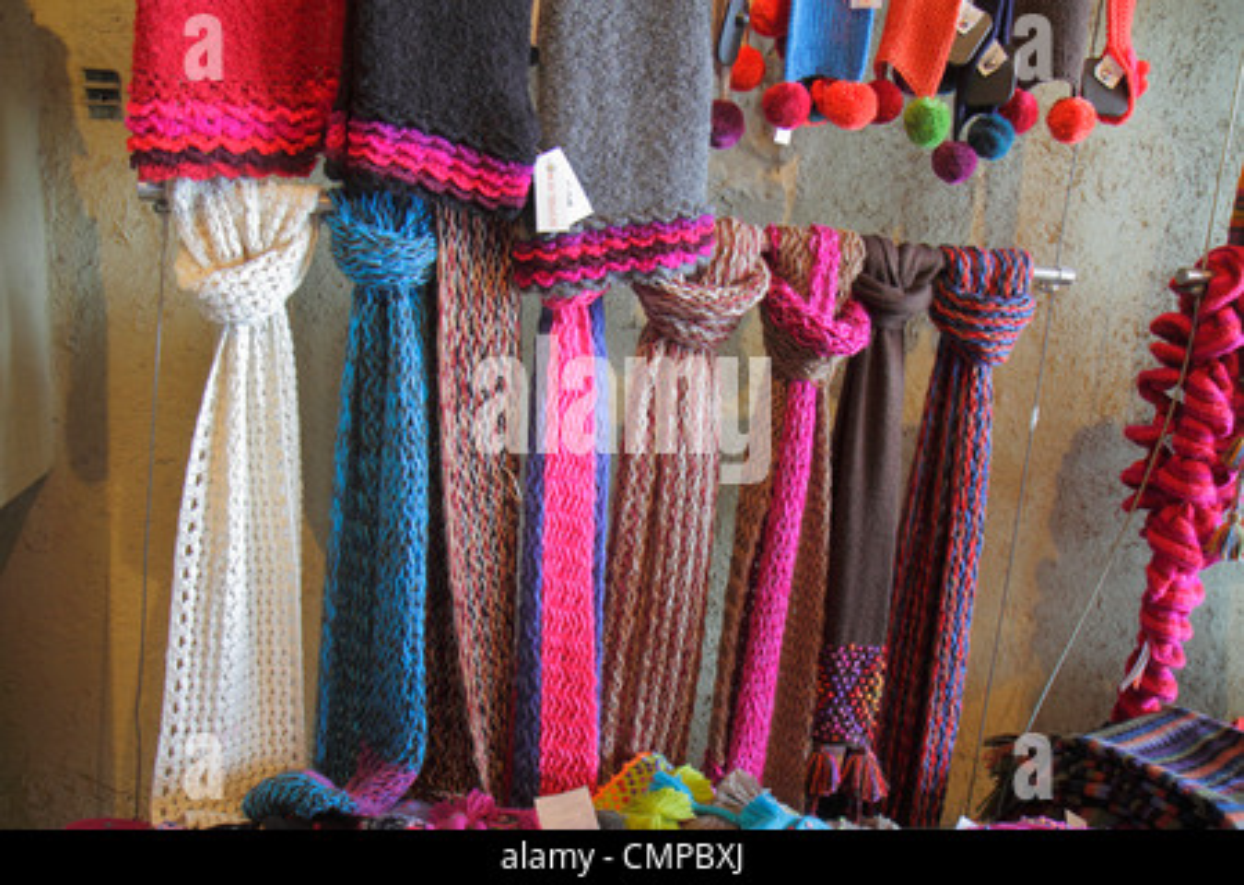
I'm wondering whether the paper tag at pixel (557, 192) is less wide than 0.03 meters.
a) No
b) Yes
Answer: a
Check the length of the paper tag at pixel (557, 192).
a) 0.20 meters
b) 0.09 meters
c) 0.04 meters
Answer: b
which of the multicolored scarf at pixel (944, 526) and the paper tag at pixel (557, 192) does the camera see from farther away
a) the multicolored scarf
b) the paper tag
Answer: a
What's the distance between the brown knitted scarf at pixel (667, 501) and the paper tag at pixel (557, 192)?
a) 0.26 meters
b) 0.41 meters
c) 0.17 meters
d) 0.11 meters
Answer: b
